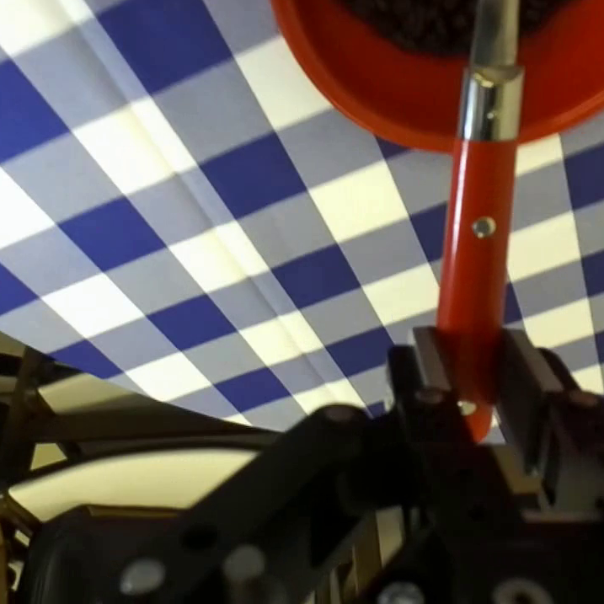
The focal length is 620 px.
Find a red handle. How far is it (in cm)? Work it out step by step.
Position in the image: (484, 158)
Endpoints: (441, 285), (504, 291)
Size in the image = √((504 − 441)² + (291 − 285)²) = 63 px
True size ≈ 1.5 cm
Depth = focal length × true size / size in the image = 620 × 1.5 / 63 = 14.8 cm
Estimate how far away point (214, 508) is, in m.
0.094
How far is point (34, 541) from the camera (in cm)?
84.8
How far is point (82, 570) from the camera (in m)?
0.851
